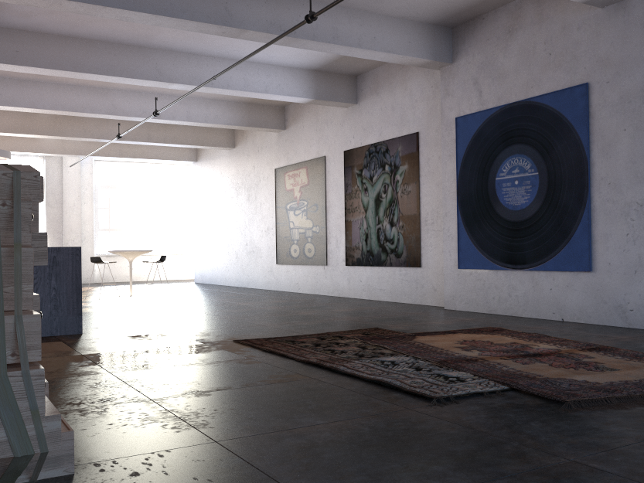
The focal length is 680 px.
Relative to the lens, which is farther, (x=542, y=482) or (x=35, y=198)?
(x=35, y=198)

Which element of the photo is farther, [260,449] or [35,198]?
[260,449]

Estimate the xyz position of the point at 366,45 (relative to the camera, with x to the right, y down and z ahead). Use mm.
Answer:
(582, -2547, 8882)

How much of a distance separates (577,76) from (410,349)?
4.02 m

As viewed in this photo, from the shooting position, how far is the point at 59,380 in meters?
4.84

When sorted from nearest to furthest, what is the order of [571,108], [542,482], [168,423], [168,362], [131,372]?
[542,482] < [168,423] < [131,372] < [168,362] < [571,108]

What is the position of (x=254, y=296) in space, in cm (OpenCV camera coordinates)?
(-130, 107, 1339)

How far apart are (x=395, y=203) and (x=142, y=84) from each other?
437 centimetres

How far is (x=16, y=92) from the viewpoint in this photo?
12.2m

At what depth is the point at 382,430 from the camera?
10.8 feet

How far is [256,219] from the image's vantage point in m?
16.2

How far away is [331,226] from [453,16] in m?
5.05

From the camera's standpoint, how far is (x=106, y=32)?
32.0ft

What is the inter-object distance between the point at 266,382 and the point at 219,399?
0.56 m

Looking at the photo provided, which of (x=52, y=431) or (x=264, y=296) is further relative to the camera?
(x=264, y=296)

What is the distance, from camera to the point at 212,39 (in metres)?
10.0

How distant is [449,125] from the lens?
9.63 meters

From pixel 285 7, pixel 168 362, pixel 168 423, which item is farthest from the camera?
pixel 285 7

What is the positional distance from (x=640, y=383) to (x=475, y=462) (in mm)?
1889

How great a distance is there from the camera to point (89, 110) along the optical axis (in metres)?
12.8

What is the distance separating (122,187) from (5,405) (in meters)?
20.1

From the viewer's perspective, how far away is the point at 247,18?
318 inches

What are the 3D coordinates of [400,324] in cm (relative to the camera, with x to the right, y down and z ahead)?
(91, 96, 783)
